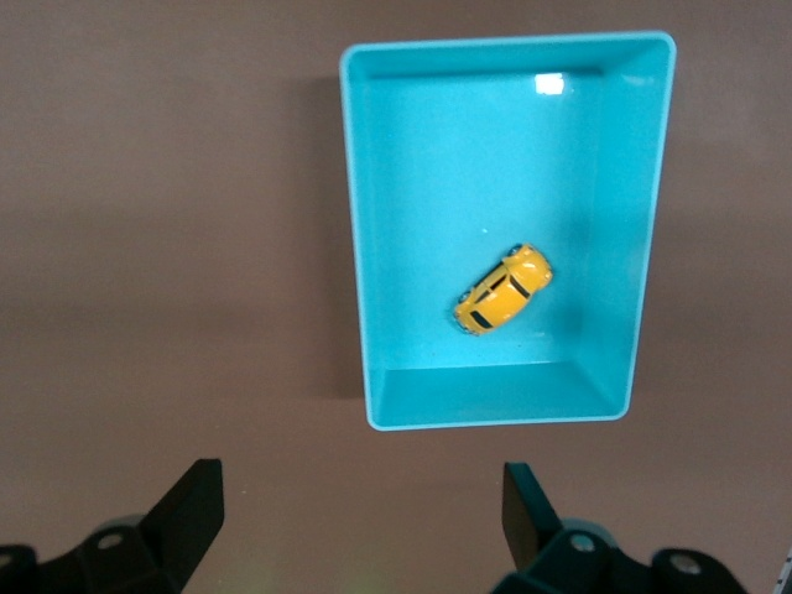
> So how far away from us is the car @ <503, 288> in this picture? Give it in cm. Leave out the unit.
46.9
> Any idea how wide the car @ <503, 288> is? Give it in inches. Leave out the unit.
1.9
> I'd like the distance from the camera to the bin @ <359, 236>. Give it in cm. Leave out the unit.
38.3
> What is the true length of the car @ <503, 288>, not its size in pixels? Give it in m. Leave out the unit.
0.108
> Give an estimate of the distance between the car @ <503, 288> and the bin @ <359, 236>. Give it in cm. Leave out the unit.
16.4
